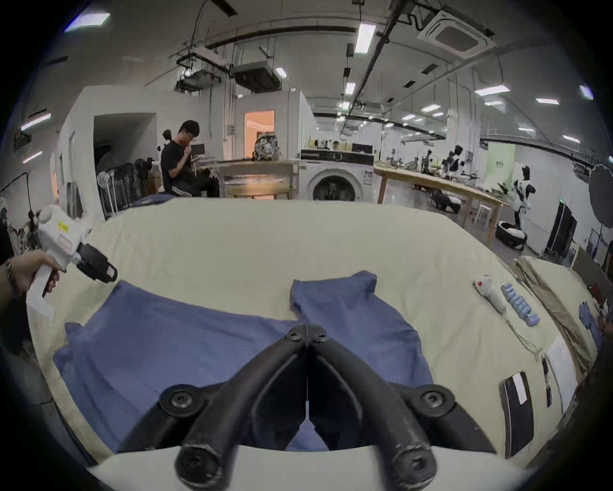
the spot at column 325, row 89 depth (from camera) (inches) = 235.9
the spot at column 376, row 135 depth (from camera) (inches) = 257.3
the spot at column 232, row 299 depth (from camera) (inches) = 12.4
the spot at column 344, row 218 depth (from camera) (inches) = 27.7
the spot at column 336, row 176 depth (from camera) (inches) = 53.6
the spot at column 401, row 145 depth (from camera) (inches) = 254.0
